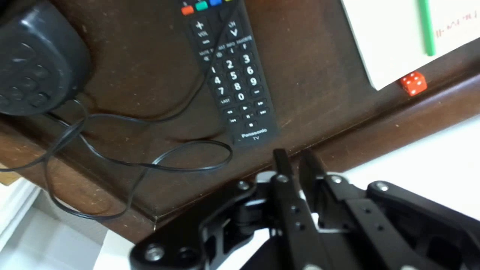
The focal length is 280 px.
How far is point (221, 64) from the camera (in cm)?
22.4
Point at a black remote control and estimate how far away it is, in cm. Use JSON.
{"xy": [237, 81], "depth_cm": 23.5}
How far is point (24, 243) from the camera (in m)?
1.25
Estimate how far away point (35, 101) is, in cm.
22.1
